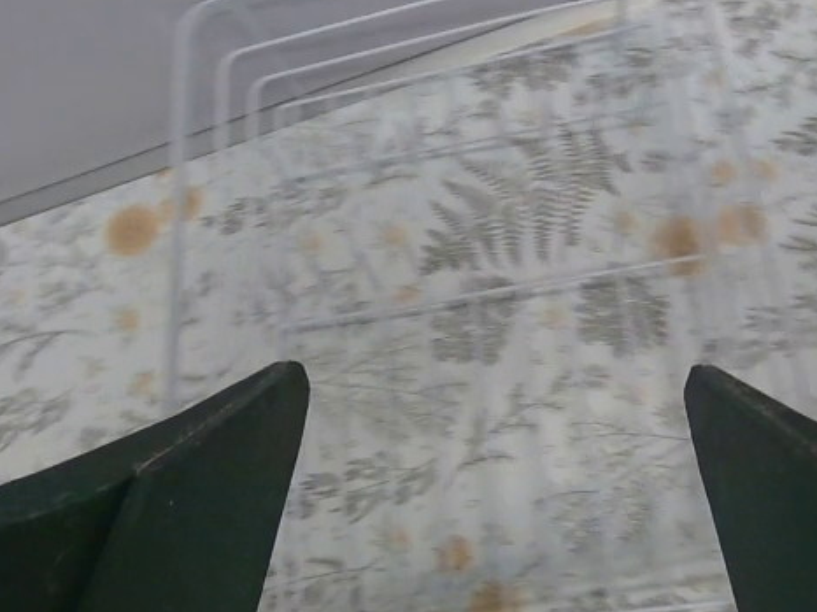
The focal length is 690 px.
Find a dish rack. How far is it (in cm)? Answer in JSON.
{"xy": [502, 255], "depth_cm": 45.7}
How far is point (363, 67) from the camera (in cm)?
50.7
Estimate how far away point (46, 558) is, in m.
0.065
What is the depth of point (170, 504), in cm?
9.0
